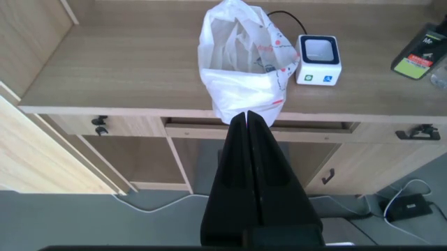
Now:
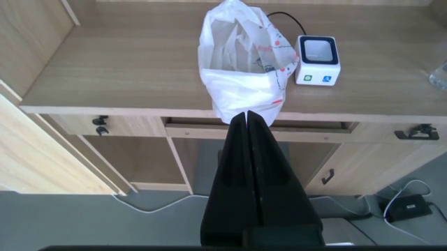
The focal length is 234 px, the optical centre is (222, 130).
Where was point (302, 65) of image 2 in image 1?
[303, 64]
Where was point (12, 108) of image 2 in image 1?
[10, 108]
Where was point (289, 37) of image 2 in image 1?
[290, 36]
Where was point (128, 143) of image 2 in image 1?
[127, 142]
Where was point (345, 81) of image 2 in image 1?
[346, 81]
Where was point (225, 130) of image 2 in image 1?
[225, 130]
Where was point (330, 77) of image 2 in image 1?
[330, 77]
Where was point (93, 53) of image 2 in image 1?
[93, 52]
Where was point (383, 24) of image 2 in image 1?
[384, 23]
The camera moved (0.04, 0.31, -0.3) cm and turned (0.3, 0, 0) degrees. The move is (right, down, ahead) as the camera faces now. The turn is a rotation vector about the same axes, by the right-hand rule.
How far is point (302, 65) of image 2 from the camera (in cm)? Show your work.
Match in image 1: (303, 64)
Lens distortion: small
With the camera's turn undone = (303, 64) rotated by (-0.3, 0, 0) degrees = (303, 65)
Shift in x = 303 - 302 = 1 px, too small to triangulate
Depth ≈ 51.4 cm
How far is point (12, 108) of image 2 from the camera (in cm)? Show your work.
Match in image 1: (10, 108)
Lens distortion: small
With the camera's turn undone = (10, 108) rotated by (-0.3, 0, 0) degrees = (10, 109)
Shift in x = 10 - 12 = -2 px, too small to triangulate
Depth ≈ 53.3 cm
